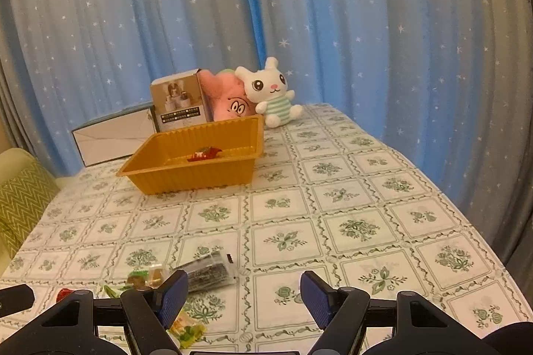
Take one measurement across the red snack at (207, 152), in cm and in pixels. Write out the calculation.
Real span: about 6.7 cm
Endpoints: (191, 155), (221, 151)
Span in pixels = sqrt((221 - 191)^2 + (155 - 151)^2) = 30 px
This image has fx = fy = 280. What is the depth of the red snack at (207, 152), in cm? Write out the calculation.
Distance from the camera = focal length * real span / span in pixels = 280 * 6.7 / 30 = 62.5 cm
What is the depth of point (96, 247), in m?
0.420
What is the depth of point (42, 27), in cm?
87.8
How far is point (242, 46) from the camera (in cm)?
78.4
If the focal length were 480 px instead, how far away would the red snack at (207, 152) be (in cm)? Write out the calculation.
Distance from the camera = focal length * real span / span in pixels = 480 * 6.7 / 30 = 107.2 cm
